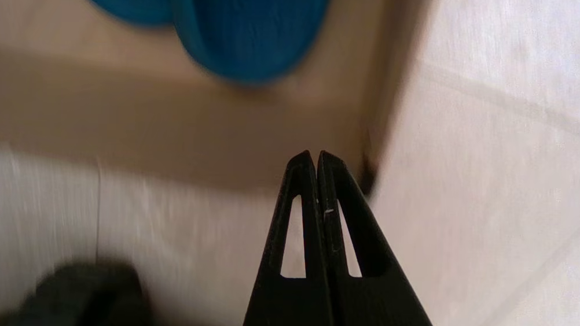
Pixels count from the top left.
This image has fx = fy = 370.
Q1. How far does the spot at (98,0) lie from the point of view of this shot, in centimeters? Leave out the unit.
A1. 24.5

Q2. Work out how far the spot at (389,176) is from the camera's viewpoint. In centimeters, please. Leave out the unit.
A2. 32.6

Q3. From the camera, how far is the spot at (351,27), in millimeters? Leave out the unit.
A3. 254

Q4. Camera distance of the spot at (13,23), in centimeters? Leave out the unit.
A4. 29.8

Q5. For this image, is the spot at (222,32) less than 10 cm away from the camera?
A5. No

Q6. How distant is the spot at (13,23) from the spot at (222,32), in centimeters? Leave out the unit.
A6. 19.9

